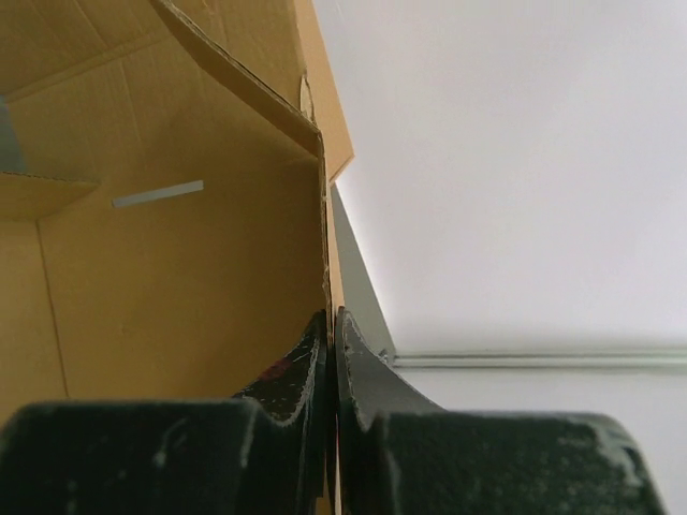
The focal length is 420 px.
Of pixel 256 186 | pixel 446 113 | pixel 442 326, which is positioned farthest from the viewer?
pixel 442 326

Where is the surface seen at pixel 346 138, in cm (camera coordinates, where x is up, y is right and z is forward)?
(15.0, 0.4, 51.7)

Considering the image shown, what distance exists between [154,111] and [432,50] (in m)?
0.43

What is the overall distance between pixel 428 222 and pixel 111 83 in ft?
1.78

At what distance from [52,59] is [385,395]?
0.710 feet

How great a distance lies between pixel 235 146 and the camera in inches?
7.12

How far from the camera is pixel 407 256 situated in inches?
28.60

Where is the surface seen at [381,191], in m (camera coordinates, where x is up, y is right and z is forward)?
(0.109, 0.060, 0.661)

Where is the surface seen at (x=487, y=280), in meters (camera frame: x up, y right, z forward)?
(-0.033, 0.245, 0.712)

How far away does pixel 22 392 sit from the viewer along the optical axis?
0.670 feet

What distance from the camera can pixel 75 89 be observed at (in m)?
0.19

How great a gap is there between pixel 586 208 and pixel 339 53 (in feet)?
1.33

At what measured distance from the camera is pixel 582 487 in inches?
1.17

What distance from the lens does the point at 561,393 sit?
0.72 metres

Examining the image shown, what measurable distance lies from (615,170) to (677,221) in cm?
11.8

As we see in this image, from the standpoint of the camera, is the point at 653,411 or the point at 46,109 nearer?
the point at 46,109

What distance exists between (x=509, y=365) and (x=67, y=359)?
2.454ft

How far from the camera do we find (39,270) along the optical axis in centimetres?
20.9

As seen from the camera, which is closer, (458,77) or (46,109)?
(46,109)

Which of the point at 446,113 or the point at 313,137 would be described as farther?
the point at 446,113

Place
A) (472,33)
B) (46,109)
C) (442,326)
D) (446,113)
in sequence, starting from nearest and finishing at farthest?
(46,109)
(472,33)
(446,113)
(442,326)

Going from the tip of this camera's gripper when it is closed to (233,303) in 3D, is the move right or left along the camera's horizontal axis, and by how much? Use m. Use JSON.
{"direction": "left", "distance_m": 0.045}

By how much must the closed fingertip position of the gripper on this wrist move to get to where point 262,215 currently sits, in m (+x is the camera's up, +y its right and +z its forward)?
(0.040, -0.031, 0.033)

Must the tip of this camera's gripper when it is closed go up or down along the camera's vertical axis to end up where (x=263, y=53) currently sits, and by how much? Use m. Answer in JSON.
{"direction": "up", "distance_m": 0.097}

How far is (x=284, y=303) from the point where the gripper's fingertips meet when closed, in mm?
38

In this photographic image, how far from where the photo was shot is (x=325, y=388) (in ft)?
0.27

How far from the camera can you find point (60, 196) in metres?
0.20
